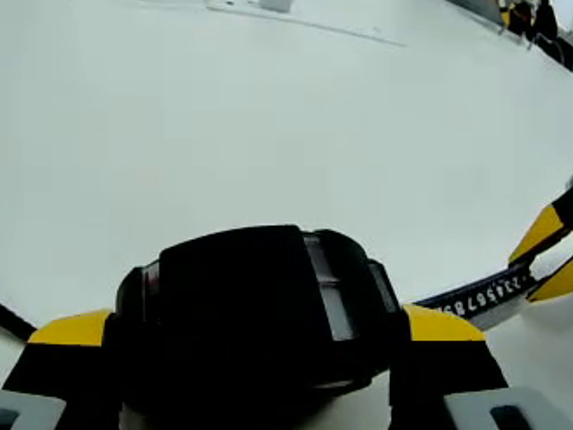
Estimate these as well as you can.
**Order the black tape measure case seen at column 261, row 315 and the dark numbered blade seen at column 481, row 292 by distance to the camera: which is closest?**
It looks like the black tape measure case is nearer.

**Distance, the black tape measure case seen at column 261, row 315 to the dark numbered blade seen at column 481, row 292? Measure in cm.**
Roughly 17.8 cm.

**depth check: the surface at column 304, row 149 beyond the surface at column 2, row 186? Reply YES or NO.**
YES

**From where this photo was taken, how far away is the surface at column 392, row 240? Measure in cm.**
22.7 cm, roughly.

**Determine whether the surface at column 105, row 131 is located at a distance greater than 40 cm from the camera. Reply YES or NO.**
NO

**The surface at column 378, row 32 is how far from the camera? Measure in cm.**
49.9 cm or so.

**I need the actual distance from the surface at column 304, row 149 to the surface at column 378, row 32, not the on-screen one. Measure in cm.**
Around 35.5 cm, point to point.

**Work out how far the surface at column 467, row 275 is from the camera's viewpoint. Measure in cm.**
Depth: 22.6 cm.

